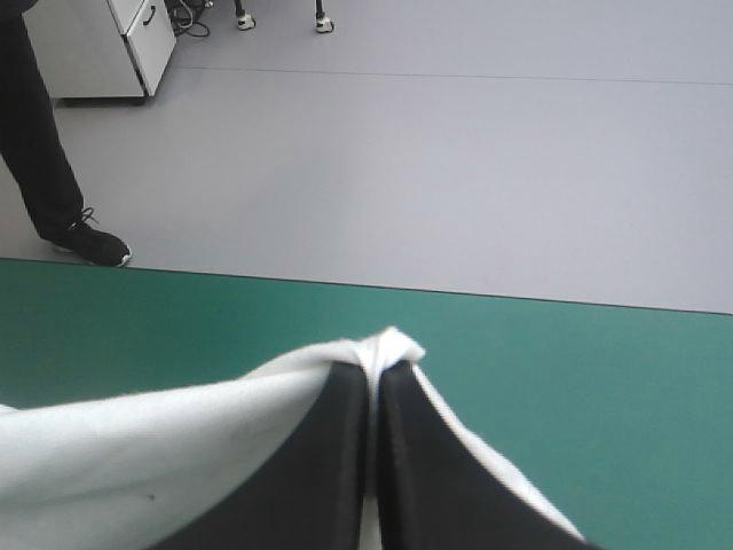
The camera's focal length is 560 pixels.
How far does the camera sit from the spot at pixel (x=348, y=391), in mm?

The depth is 100 mm.

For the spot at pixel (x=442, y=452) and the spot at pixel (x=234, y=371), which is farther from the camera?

The spot at pixel (x=234, y=371), it's more distant.

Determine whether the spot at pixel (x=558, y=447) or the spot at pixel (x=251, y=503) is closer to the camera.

That would be the spot at pixel (x=251, y=503).

